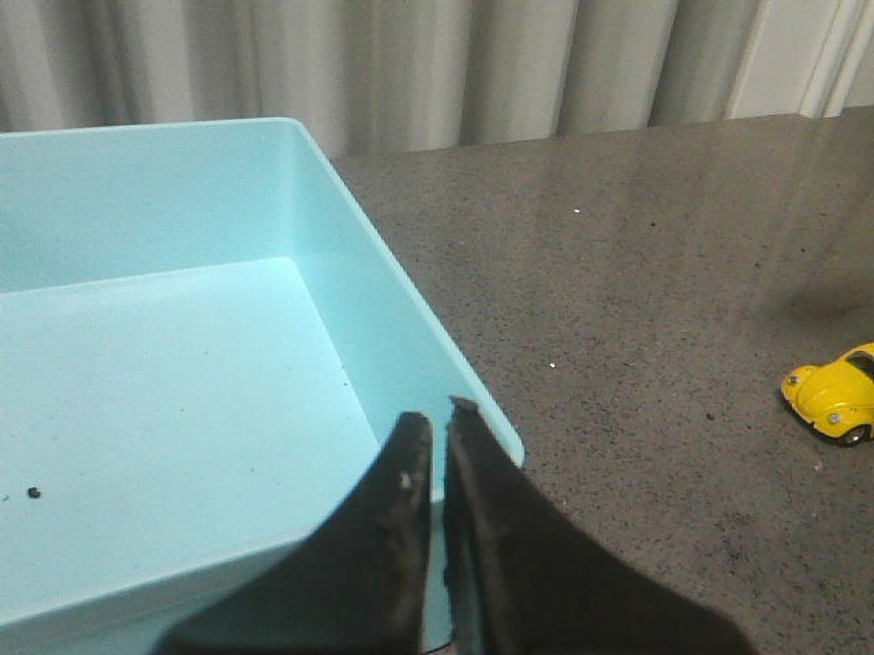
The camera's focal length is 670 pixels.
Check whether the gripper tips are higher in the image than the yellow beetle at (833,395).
no
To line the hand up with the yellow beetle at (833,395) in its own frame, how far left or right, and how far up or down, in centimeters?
right: 22.1 centimetres / down: 10.8 centimetres
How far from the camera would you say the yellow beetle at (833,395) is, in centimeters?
roughly 37.3 centimetres
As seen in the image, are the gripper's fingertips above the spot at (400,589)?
yes
